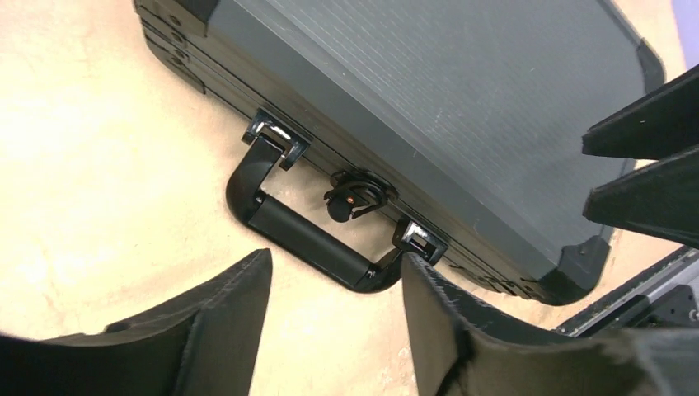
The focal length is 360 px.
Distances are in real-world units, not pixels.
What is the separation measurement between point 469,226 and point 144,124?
0.690ft

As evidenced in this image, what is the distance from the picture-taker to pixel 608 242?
0.770 feet

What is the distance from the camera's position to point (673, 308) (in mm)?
420

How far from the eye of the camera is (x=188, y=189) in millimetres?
233

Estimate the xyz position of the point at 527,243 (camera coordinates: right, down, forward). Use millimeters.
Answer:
(103, 26, 210)

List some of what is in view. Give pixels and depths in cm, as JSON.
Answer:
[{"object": "small latch", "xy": [358, 196], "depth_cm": 22.6}]

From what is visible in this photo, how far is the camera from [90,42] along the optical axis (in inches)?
8.51

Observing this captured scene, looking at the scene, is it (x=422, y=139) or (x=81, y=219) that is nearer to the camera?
(x=422, y=139)

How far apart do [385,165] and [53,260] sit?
19.7 centimetres

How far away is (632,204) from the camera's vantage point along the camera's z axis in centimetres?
12.5

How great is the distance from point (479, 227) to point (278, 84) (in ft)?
0.436

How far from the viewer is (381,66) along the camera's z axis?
17.5 cm

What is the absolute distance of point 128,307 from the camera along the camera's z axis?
215mm

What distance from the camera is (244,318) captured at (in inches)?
4.49

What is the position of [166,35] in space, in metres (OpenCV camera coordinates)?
(-0.097, -0.084, 0.181)

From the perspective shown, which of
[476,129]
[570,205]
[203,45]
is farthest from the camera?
[570,205]

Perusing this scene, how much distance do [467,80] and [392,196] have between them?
0.078 metres

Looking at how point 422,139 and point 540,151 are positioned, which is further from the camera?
point 540,151
